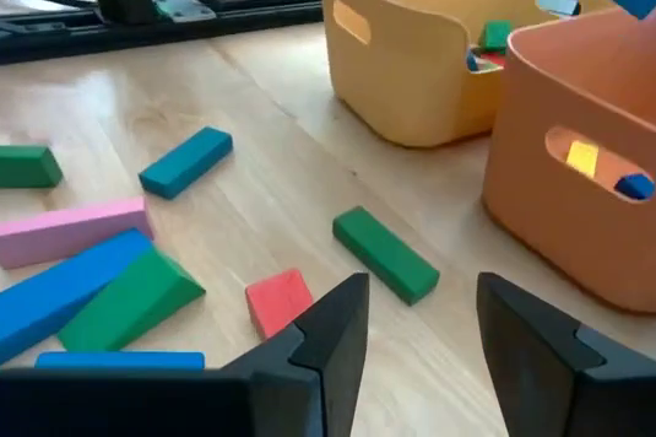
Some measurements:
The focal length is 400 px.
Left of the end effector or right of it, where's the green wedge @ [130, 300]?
left
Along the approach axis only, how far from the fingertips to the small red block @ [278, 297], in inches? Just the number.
3.1
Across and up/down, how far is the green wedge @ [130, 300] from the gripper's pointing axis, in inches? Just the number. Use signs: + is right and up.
(-5.5, -2.1)
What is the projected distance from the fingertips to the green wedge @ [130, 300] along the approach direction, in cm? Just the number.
7.6
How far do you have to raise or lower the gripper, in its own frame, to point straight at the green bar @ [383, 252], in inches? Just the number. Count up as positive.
-2.0
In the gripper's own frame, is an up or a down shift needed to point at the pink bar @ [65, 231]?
down
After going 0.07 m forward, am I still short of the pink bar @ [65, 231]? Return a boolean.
True
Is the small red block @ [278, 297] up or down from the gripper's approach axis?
down
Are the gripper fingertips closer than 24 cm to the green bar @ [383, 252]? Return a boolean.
True
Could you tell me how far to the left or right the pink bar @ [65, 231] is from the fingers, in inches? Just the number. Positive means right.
-7.3
